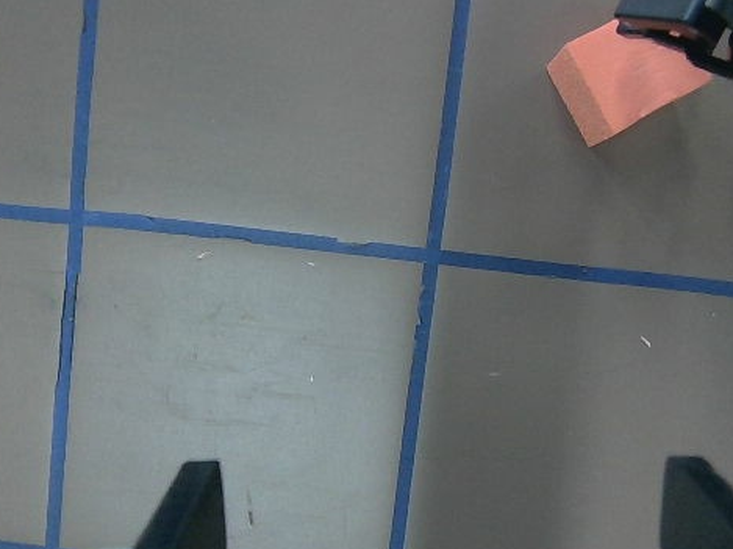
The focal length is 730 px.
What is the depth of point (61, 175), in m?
0.487
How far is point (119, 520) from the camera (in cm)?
50.9
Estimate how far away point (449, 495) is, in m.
0.500
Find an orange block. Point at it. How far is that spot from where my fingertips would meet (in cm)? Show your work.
Where the fingertips would meet: at (442, 472), depth ≈ 15.9 cm
Orange block: at (611, 78), depth ≈ 41.4 cm
Ahead = object depth - fingertip depth = 41.4 - 15.9 = 25.5 cm
Right of the fingertips ≈ 11.4 cm
Down from the fingertips ≈ -16.1 cm
Straight-line distance = sqrt(ahead^2 + right^2 + down^2) = sqrt(25.5^2 + 11.4^2 + (-16.1)^2) = 32.2 cm
